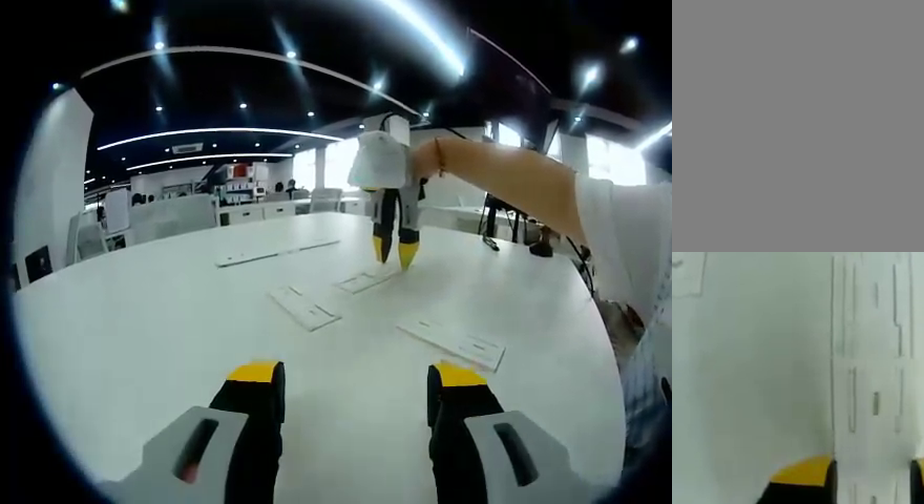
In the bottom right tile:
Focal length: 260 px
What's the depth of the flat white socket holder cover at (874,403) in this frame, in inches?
Roughly 4.5 inches.
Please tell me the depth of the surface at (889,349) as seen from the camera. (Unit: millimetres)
120 millimetres, roughly.
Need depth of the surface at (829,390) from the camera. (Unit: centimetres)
13.5 centimetres.
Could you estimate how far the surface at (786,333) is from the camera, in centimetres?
It's about 13.6 centimetres away.
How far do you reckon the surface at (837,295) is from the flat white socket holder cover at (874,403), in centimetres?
Roughly 5.8 centimetres in a straight line.
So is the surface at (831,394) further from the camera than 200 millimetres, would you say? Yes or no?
No.
